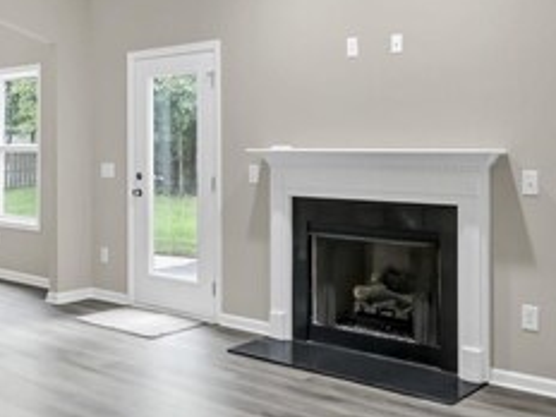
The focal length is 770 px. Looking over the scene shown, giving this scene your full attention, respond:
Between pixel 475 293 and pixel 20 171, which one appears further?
pixel 20 171

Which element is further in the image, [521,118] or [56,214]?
[56,214]

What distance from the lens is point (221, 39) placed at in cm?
555

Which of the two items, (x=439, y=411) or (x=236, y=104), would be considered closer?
(x=439, y=411)

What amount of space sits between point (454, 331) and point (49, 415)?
7.55 ft

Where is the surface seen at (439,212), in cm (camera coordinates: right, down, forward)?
(93, 1, 461)

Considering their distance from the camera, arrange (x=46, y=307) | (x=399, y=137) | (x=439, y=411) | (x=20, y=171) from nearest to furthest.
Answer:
1. (x=439, y=411)
2. (x=399, y=137)
3. (x=46, y=307)
4. (x=20, y=171)

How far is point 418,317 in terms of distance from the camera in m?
4.85

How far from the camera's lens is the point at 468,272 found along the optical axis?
14.7 ft

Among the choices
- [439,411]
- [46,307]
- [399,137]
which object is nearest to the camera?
[439,411]

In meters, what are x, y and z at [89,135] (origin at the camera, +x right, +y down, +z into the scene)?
(-1.66, -0.65, 6.57)

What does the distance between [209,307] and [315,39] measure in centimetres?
215

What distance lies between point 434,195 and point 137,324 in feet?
8.02

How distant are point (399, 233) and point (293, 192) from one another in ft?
2.56

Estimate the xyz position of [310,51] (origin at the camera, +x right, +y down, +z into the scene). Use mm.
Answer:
(207, -1057, 5098)

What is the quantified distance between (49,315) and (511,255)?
3.55m

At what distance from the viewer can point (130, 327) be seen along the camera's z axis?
563 centimetres

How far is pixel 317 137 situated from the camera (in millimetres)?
5103

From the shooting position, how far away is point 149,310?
616 cm

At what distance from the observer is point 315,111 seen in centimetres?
510

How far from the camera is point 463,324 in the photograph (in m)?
4.52

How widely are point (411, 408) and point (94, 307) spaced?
123 inches

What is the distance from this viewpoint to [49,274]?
271 inches
